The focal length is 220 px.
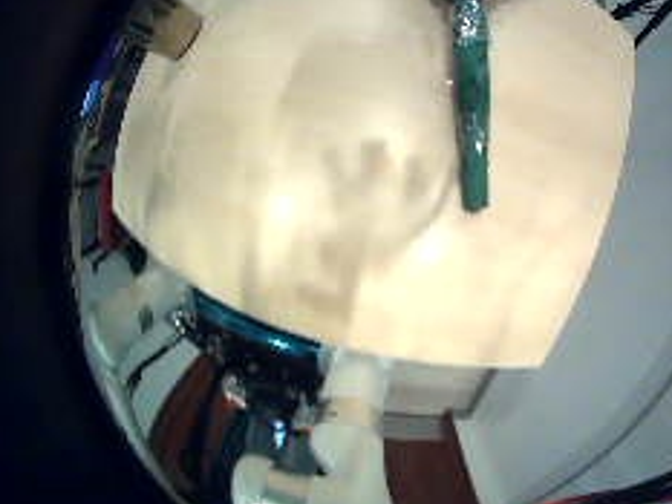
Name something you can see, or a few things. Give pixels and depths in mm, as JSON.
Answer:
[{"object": "bouquet", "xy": [471, 64], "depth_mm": 140}]

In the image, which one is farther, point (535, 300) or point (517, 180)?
point (535, 300)

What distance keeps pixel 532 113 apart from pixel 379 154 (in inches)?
8.71

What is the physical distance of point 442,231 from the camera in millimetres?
251

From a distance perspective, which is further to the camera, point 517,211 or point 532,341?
point 532,341

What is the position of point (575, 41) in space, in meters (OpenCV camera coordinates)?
(0.316, -0.350, 0.087)

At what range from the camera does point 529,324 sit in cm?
25.1

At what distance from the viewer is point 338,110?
0.251 m

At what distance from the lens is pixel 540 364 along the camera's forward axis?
26.8 cm

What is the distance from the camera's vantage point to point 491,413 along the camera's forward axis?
87.2 cm

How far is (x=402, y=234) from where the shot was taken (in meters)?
0.269

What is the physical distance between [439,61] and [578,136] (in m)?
0.241

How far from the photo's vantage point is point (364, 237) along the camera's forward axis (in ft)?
0.933

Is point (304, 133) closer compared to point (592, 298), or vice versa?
point (304, 133)

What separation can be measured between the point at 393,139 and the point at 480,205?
0.135 meters

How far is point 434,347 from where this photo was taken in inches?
12.08

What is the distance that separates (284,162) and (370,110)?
0.425 ft

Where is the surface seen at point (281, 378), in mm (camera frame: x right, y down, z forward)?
(-162, 303, 537)
